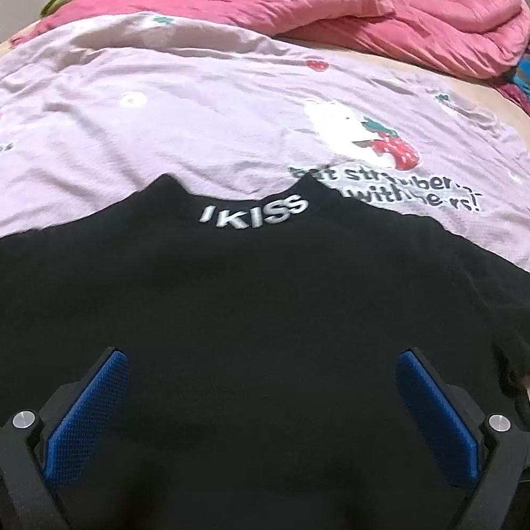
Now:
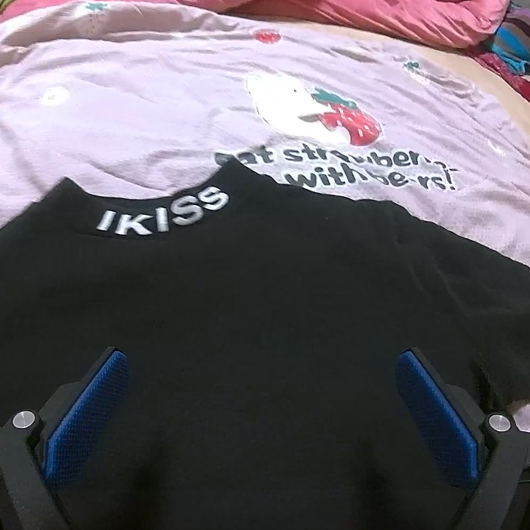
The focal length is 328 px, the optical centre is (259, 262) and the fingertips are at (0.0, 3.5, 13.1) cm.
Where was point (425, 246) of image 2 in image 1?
[456, 255]
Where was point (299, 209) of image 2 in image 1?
[361, 218]
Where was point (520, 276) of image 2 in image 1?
out of view
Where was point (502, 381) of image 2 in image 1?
[516, 360]
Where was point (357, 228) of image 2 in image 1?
[406, 236]
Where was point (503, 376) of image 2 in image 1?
[517, 356]
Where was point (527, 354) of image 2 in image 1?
out of view
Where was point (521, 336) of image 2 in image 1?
out of view
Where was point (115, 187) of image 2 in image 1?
[206, 187]
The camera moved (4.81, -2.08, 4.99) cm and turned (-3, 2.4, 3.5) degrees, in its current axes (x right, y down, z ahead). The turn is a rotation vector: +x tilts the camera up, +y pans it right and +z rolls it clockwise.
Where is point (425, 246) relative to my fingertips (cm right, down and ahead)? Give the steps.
In image 1: (456, 255)
Lens distortion: too large to triangulate
Depth by eye ≈ 22.2 cm
Right of the camera ≈ 12.3 cm
Down from the camera ≈ -1.1 cm
From the fingertips = (right, down, depth) - fingertips = (12.3, -1.1, 22.2) - (0.0, 3.5, 13.1) = (12.3, -4.6, 9.1) cm
Would closing now pinch that exact spot? no
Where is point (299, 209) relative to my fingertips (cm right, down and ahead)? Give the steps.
In image 1: (361, 218)
Lens distortion: too large to triangulate
Depth by eye ≈ 22.9 cm
Right of the camera = (x - centre x) × depth / focal length = (299 - 259) × 22.9 / 328 = 2.8 cm
Down from the camera = (y - centre y) × depth / focal length = (209 - 262) × 22.9 / 328 = -3.7 cm
From the fingertips = (right, down, depth) - fingertips = (2.8, -3.7, 22.9) - (0.0, 3.5, 13.1) = (2.8, -7.2, 9.8) cm
Would closing now pinch that exact spot? no
